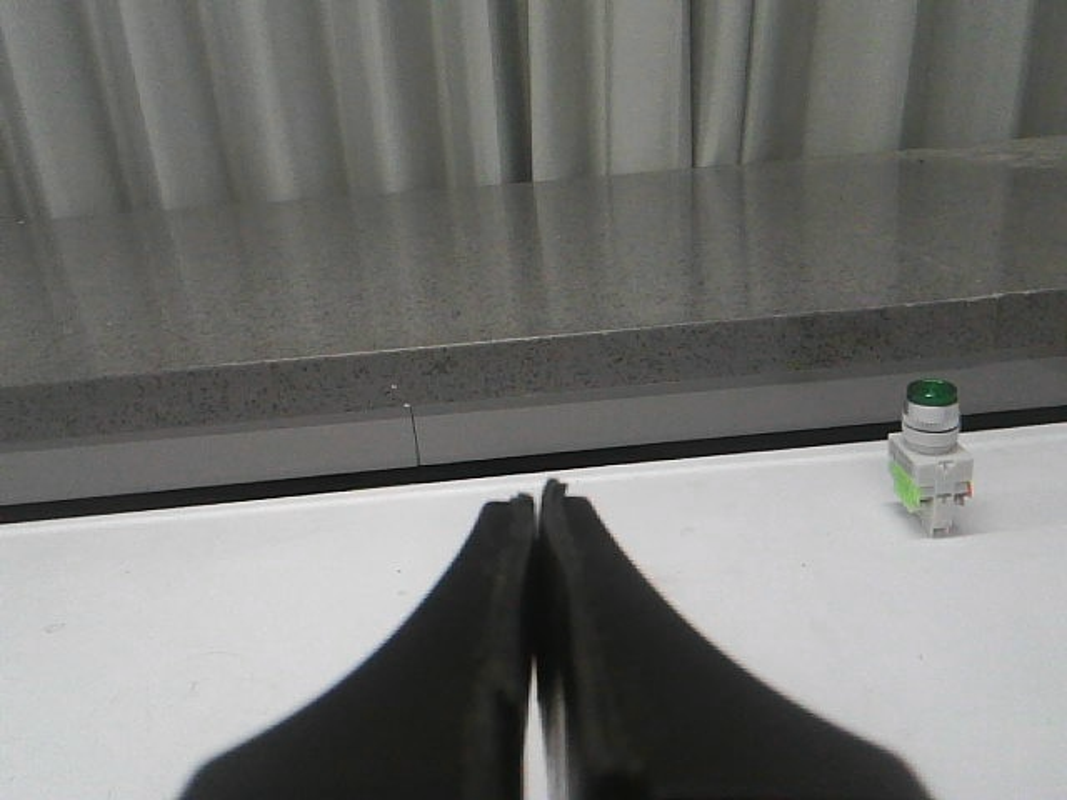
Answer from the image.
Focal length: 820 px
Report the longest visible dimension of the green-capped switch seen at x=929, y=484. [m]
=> It's about 0.083 m long.
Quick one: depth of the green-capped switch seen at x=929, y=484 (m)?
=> Roughly 0.432 m.
